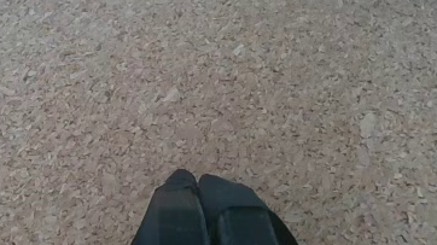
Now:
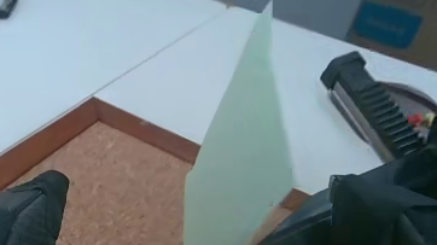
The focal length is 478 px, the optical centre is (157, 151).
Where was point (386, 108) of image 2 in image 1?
out of view
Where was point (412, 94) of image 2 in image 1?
out of view
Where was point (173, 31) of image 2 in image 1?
out of view
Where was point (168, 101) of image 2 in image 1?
out of view
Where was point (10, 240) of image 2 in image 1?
on the gripper
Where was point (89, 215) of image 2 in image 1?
out of view
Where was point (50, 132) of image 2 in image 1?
out of view
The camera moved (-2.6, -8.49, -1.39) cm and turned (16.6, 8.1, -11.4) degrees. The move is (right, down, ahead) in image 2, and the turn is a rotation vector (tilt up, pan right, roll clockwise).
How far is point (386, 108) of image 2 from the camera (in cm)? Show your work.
Match in image 1: out of view, so can't triangulate
Depth ≈ 14.2 cm
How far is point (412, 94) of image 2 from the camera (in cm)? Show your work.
Match in image 1: out of view, so can't triangulate
Depth ≈ 40.6 cm
